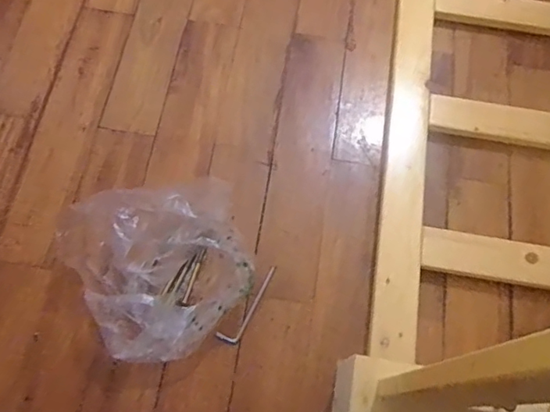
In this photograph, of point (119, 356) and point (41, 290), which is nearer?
point (119, 356)

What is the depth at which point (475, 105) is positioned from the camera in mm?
812

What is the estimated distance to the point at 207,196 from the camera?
0.74 metres

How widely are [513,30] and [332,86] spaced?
1.087 feet

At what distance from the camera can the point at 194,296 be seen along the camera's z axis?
0.72 meters

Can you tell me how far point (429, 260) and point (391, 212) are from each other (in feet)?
0.28

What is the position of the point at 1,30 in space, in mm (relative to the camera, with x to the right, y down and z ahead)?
(-434, -278, 843)

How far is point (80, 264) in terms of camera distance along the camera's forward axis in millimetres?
684

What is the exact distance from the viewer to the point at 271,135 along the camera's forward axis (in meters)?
0.80

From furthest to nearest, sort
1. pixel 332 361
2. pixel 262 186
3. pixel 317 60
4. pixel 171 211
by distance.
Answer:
1. pixel 317 60
2. pixel 262 186
3. pixel 332 361
4. pixel 171 211

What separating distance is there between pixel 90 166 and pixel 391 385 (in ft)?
1.67

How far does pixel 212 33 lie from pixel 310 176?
11.58 inches

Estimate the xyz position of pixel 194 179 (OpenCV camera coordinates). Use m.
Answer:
(-0.114, -0.038, 0.752)

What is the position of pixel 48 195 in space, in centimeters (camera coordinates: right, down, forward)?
(-32.0, -1.5, 75.1)

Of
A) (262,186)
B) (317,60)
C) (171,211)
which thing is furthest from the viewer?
(317,60)

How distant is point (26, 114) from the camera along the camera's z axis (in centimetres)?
79.8

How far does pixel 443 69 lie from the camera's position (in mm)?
857

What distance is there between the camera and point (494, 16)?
2.926 feet

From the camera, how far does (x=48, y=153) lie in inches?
30.75

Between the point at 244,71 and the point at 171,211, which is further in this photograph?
the point at 244,71

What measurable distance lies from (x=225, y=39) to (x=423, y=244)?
452 mm

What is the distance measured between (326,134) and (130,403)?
1.517ft

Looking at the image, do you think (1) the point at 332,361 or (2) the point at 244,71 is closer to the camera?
(1) the point at 332,361
